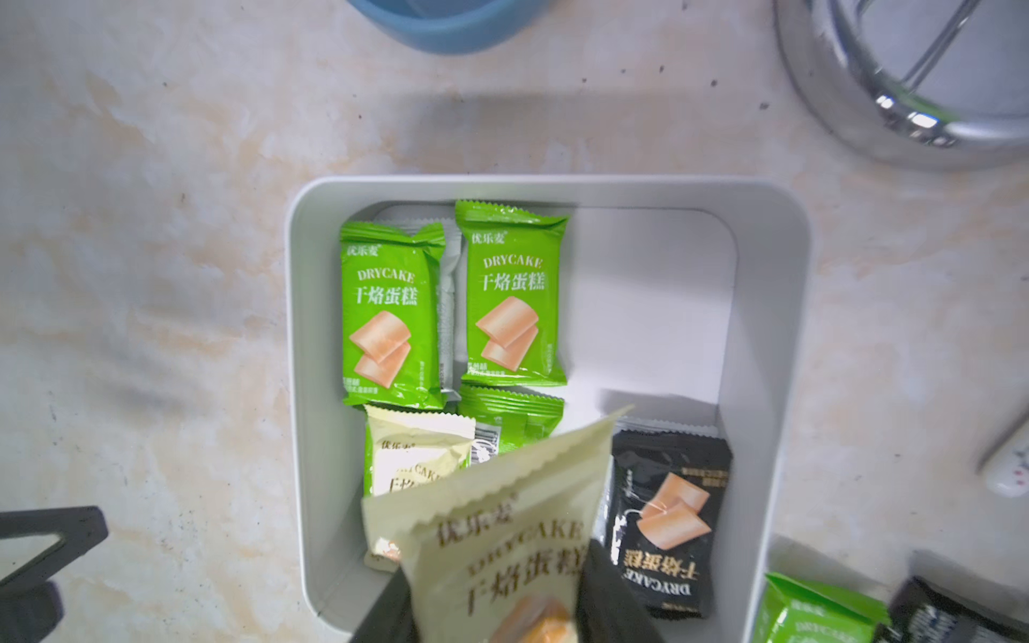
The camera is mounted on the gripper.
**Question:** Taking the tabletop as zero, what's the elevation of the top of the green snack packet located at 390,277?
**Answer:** About 37 millimeters

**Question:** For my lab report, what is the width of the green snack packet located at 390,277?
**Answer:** About 44 millimeters

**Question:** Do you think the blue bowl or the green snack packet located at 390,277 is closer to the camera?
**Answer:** The blue bowl

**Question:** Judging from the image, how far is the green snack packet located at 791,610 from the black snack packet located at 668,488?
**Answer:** About 93 millimeters

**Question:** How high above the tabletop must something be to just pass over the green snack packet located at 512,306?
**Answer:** About 24 millimeters

